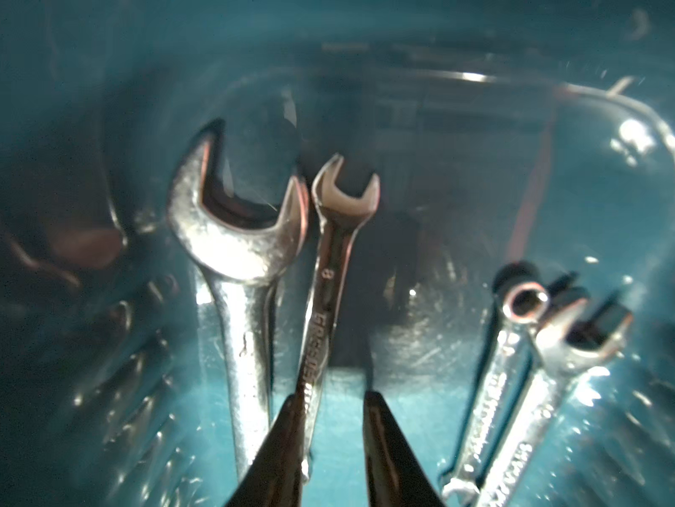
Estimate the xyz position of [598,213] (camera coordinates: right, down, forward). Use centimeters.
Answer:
(6.7, -1.0, 7.5)

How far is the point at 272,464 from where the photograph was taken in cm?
6.5

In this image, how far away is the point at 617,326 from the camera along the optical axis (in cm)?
8.4

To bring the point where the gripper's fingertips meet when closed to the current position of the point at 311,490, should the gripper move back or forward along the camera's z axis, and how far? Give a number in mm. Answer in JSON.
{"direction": "forward", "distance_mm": 28}

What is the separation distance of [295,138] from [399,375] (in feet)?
0.255

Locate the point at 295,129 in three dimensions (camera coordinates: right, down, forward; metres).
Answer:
(-0.010, -0.028, 0.068)

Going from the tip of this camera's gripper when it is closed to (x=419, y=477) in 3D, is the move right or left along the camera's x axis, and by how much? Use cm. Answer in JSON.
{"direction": "right", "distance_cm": 2.0}

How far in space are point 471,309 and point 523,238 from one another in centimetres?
2.4

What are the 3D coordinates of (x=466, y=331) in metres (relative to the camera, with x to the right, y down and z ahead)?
(0.040, 0.023, 0.091)

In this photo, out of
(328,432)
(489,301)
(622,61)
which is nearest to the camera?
(622,61)

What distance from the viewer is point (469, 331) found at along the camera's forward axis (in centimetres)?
9.0

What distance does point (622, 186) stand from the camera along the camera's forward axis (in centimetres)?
7.2

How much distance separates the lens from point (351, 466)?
0.385ft

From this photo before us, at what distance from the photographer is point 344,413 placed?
0.105m

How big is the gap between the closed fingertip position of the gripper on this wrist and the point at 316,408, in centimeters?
0.8

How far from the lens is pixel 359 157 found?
0.070 m

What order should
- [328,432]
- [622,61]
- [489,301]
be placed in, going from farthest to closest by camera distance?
[328,432]
[489,301]
[622,61]

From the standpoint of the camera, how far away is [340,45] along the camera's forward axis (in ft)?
0.194

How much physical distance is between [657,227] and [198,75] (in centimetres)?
11.6

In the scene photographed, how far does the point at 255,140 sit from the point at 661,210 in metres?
0.101

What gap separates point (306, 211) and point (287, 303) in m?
0.029

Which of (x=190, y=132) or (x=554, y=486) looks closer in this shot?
(x=190, y=132)

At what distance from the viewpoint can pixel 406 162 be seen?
7.1cm

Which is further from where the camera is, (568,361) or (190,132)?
(568,361)

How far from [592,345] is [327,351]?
80 millimetres

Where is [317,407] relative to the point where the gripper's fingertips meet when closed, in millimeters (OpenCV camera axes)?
(-5, 1, 5)

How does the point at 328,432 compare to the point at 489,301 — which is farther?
the point at 328,432
